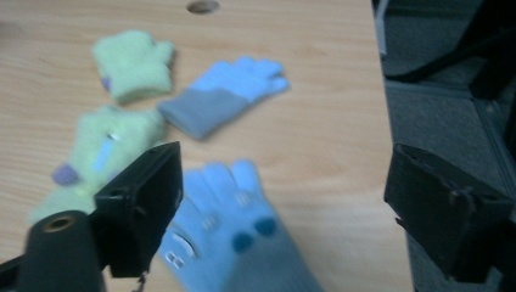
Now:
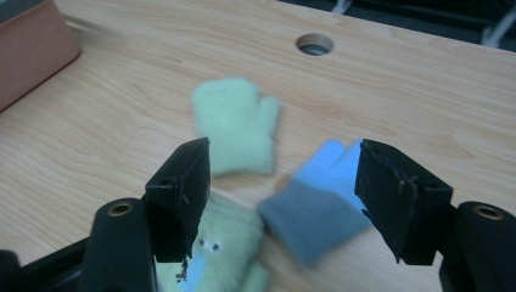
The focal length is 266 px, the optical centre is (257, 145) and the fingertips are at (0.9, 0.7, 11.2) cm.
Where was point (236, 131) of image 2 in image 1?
[135, 65]
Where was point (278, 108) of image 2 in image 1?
[172, 48]
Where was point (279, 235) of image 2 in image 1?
[178, 124]
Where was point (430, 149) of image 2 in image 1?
[295, 54]
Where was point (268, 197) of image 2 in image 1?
[167, 100]
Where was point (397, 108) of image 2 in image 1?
[270, 36]
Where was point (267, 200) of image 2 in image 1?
[166, 101]
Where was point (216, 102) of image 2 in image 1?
[115, 50]
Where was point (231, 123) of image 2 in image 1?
[130, 61]
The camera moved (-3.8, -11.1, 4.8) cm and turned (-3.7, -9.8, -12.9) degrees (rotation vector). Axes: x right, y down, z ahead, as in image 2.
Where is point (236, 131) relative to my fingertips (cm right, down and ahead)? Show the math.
In image 1: (135, 65)
Lens distortion: small
Corrected for the turn = (135, 65) rotated by (3.7, 9.8, 12.9) degrees = (206, 31)
Shift in y = 31 - 131 = -100 px
Pixels from centre = 31 - 145 = -114 px
Depth = (focal length * move down - pixels from centre * move ahead) / shift = (266 * (-11.1) - (-114) * 4.8) / (-100) = (-2952.6 - (-547.2)) / (-100) = -2405.4 / (-100) = 24.1 cm
Right of the camera = (x - centre x) * depth / focal length = (236 - 257) * 24.1 / 266 = -1.9 cm
Down from the camera = (y - centre y) * depth / focal length = (131 - 145) * 24.1 / 266 = -1.3 cm
Offset = (right, down, depth) - fingertips = (-1.9, -1.3, 24.1) - (0.9, 0.7, 11.2) = (-2.8, -2.0, 12.9) cm
Would closing now pinch that exact spot? no
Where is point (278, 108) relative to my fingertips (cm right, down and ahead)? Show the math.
In image 1: (172, 48)
Lens distortion: small
Corrected for the turn = (172, 48) rotated by (3.7, 9.8, 12.9) degrees = (243, 20)
Shift in y = 20 - 108 = -88 px
Pixels from centre = 20 - 145 = -125 px
Depth = (focal length * move down - pixels from centre * move ahead) / shift = (266 * (-11.1) - (-125) * 4.8) / (-88) = (-2952.6 - (-600)) / (-88) = -2352.6 / (-88) = 26.7 cm
Right of the camera = (x - centre x) * depth / focal length = (278 - 257) * 26.7 / 266 = 2.1 cm
Down from the camera = (y - centre y) * depth / focal length = (108 - 145) * 26.7 / 266 = -3.7 cm
Offset = (right, down, depth) - fingertips = (2.1, -3.7, 26.7) - (0.9, 0.7, 11.2) = (1.2, -4.4, 15.5) cm
Would closing now pinch that exact spot? no
